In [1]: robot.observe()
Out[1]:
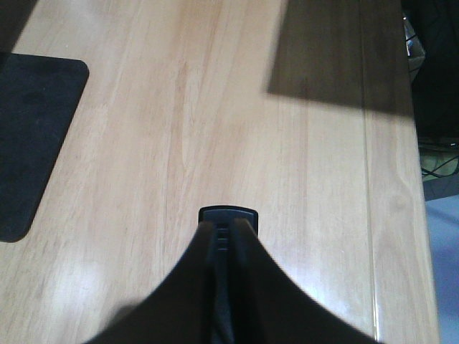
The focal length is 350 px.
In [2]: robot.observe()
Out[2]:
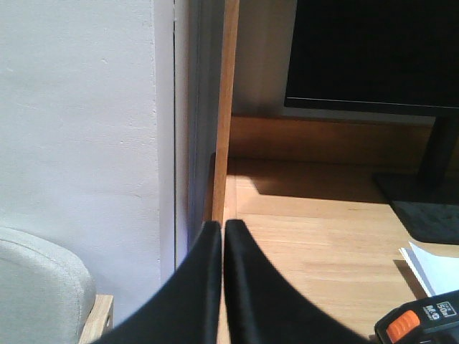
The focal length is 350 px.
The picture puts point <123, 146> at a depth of 0.41 meters.
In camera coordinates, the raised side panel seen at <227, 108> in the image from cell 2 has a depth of 0.35 meters.
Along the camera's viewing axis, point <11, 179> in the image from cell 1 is 0.28 meters out.
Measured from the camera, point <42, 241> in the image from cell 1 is 0.27 meters away.
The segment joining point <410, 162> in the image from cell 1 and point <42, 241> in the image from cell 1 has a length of 0.29 meters.
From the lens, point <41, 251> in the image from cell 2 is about 0.42 meters away.
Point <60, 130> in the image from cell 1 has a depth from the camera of 0.30 meters.
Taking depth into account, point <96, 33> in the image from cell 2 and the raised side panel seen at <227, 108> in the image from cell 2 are 0.15 meters apart.
